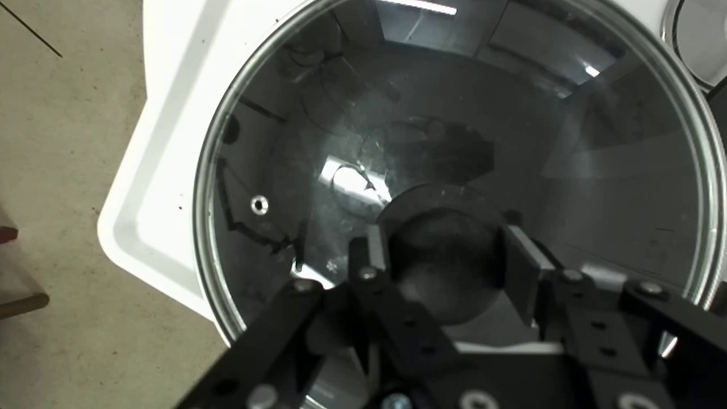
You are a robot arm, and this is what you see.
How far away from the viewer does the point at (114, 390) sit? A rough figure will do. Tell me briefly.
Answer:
54 inches from the camera.
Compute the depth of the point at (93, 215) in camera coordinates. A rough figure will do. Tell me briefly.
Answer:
Close to 49 inches.
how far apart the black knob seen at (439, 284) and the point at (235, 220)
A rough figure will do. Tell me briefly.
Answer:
Around 4 inches, point to point.
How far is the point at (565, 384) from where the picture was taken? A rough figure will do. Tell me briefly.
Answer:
3 inches or so.
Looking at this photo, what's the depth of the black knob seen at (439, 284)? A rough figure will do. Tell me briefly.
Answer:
The camera is 6 inches from the black knob seen at (439, 284).
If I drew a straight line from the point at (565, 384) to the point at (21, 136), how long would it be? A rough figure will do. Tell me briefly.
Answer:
It's about 62 inches.
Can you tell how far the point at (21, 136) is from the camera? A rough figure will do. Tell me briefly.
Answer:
I'd say 48 inches.
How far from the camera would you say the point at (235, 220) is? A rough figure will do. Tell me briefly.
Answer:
The camera is 8 inches from the point at (235, 220).
